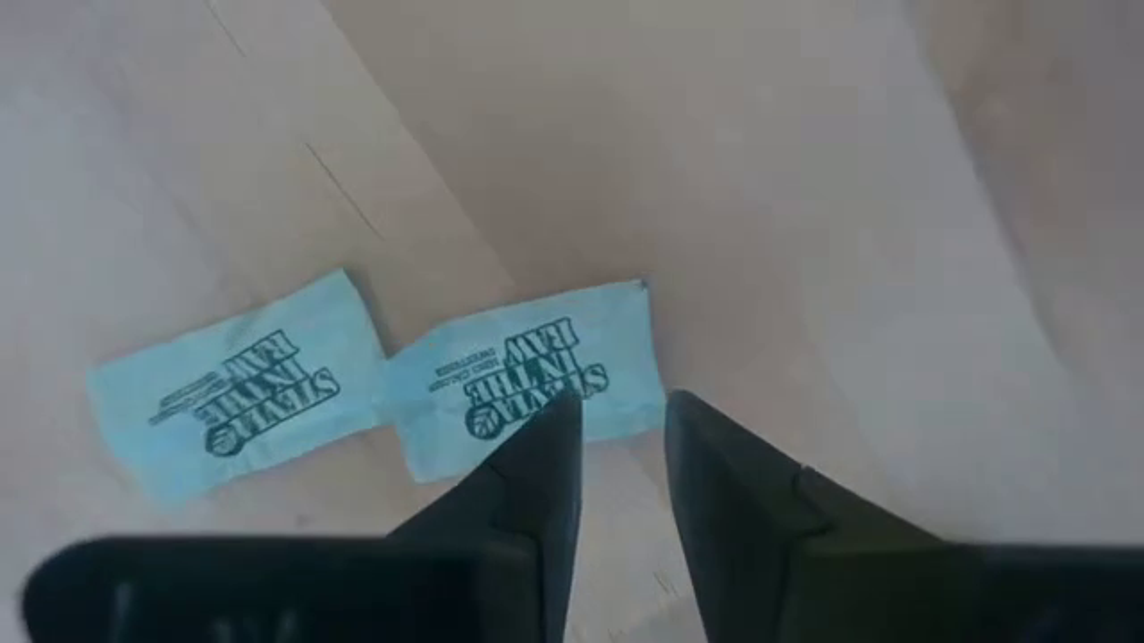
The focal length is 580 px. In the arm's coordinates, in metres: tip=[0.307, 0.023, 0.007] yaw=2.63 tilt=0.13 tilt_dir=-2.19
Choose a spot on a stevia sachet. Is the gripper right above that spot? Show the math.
Stevia sachet: at (513, 377)
Where the gripper would land: (616, 383)
Offset right in the picture ≈ -0.022 m
Offset up in the picture ≈ 0.001 m
Picture right, in the arm's axes = (cos(yaw), sin(yaw)) = (cos(2.63), sin(2.63)) = (-0.872, 0.490)
Picture up, in the arm's axes = (-sin(yaw), cos(yaw)) = (-0.490, -0.872)
Move = offset right * picture right + offset up * picture up = -0.022 * (-0.872, 0.490) + 0.001 * (-0.490, -0.872) = (0.019, -0.012) m
Target = tip + move = (0.307, 0.023) + (0.019, -0.012) = (0.326, 0.011) m
Distance to move = sqrt(0.019^2 + (-0.012)^2) = 0.022 m
Lined up (within 0.02 m)? 0.022 >= 0.02, so no
